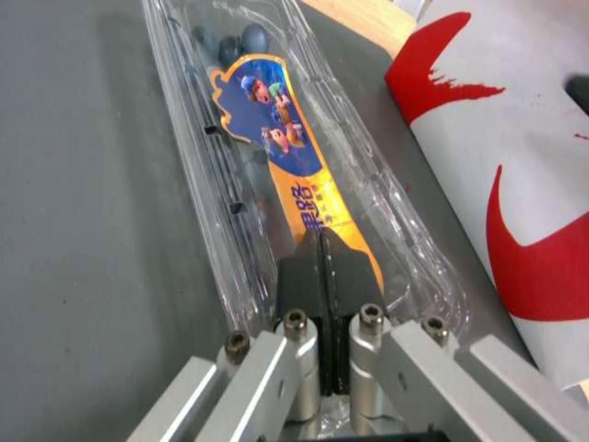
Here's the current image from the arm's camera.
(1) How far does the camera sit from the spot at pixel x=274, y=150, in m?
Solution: 0.160 meters or so.
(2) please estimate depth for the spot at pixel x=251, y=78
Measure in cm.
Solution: It's 17.8 centimeters away.
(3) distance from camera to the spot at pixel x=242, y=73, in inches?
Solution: The depth is 7.1 inches.
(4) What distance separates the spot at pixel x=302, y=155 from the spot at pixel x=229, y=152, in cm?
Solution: They're about 4.2 centimeters apart.
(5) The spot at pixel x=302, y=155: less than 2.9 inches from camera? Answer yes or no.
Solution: No
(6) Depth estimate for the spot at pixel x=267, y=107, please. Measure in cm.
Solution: Around 17.2 centimeters.
